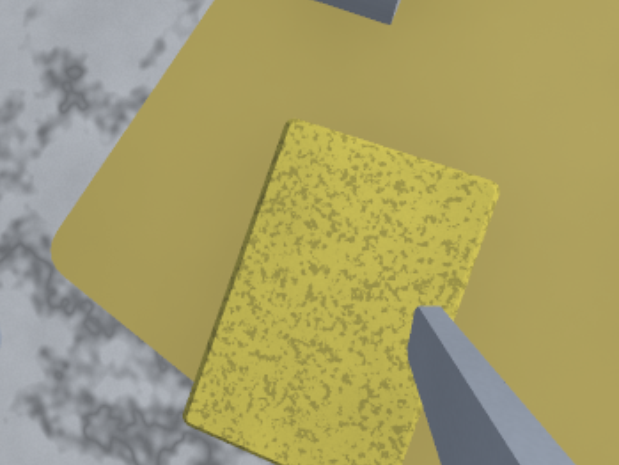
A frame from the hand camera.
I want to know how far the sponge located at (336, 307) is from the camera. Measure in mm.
148mm

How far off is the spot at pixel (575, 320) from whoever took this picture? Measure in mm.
170mm

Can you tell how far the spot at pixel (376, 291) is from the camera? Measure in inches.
5.8in

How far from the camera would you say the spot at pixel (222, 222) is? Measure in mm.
175mm

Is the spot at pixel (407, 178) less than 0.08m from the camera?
no

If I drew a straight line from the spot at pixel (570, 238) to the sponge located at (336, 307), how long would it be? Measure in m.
0.085m

